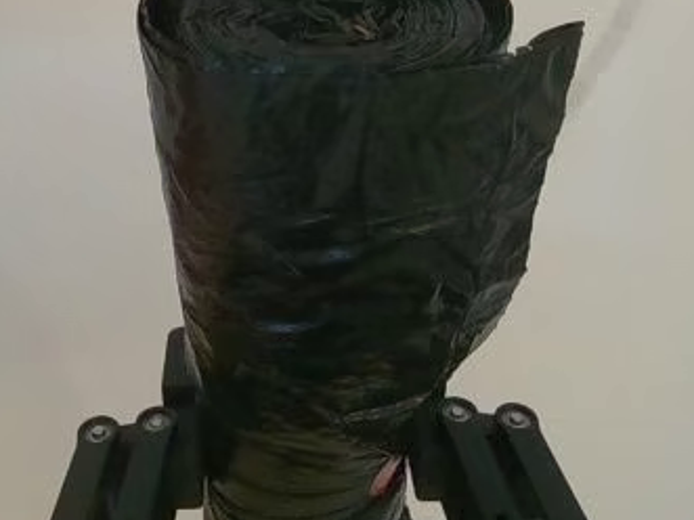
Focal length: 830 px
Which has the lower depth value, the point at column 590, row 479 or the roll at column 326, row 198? roll at column 326, row 198
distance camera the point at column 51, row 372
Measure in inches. 11.5
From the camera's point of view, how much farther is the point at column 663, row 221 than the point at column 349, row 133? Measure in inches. 7.3
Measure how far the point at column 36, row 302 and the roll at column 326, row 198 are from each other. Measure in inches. 8.3
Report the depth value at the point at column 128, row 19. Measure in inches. 9.4
